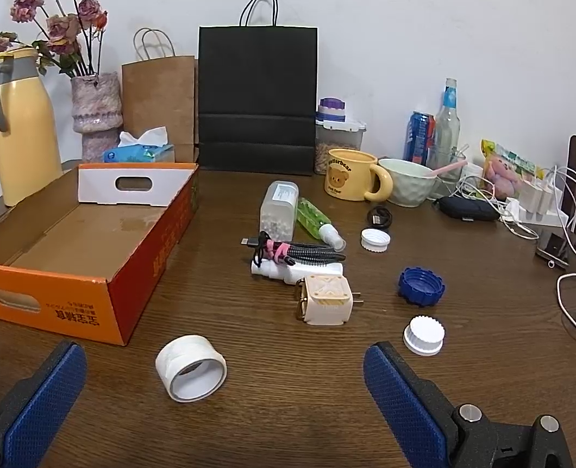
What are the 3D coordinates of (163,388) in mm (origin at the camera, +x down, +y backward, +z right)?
(115, -216, -88)

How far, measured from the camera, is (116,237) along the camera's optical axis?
15.98 inches

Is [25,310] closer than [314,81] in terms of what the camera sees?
Yes

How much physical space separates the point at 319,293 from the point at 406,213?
346 millimetres

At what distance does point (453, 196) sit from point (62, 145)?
1.04 metres

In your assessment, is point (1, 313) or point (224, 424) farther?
point (1, 313)

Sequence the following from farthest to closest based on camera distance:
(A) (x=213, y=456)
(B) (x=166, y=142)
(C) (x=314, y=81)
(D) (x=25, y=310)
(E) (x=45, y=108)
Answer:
(B) (x=166, y=142), (C) (x=314, y=81), (E) (x=45, y=108), (D) (x=25, y=310), (A) (x=213, y=456)

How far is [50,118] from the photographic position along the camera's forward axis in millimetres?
483

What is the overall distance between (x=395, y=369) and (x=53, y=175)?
2.143 ft

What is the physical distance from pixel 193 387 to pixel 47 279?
141 millimetres

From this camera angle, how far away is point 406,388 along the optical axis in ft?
0.27

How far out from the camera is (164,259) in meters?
0.34

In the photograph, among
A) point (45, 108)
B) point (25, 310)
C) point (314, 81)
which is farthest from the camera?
point (314, 81)

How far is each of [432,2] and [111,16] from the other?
80.6 centimetres

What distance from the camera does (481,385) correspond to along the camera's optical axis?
0.788ft

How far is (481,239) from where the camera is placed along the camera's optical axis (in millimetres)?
508

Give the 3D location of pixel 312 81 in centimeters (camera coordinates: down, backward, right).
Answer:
(-30.7, -63.2, 5.9)

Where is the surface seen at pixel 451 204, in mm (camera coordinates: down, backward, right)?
(-56, -580, 314)

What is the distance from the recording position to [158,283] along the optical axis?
331 millimetres

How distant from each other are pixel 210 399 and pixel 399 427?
171 millimetres

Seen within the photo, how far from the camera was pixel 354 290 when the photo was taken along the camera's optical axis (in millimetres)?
355

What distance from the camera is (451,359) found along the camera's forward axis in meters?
0.27

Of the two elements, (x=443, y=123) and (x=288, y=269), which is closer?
(x=288, y=269)
